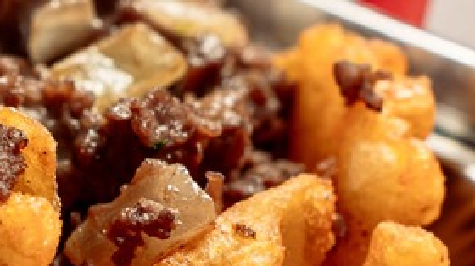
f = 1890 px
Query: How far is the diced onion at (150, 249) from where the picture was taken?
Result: about 7.6 inches
